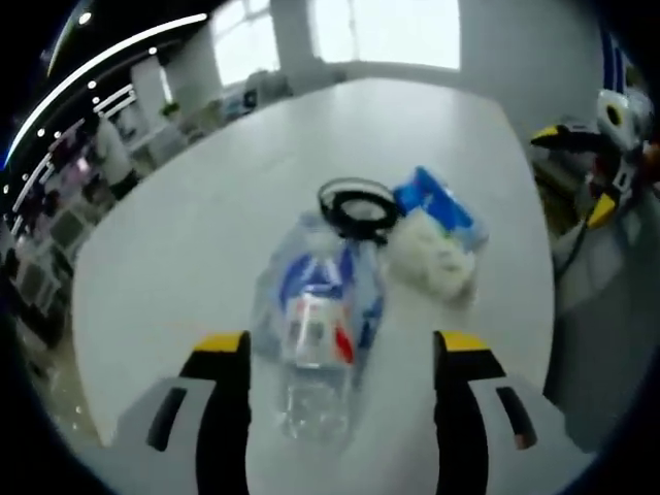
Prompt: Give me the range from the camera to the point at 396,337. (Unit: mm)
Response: 193 mm

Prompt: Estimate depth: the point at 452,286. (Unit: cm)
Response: 18.2 cm

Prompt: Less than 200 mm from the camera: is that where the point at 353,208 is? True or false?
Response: False

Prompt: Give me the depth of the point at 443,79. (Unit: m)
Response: 1.579 m

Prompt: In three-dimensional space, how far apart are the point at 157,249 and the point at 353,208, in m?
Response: 0.374 m

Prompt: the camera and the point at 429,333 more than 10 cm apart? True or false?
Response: True

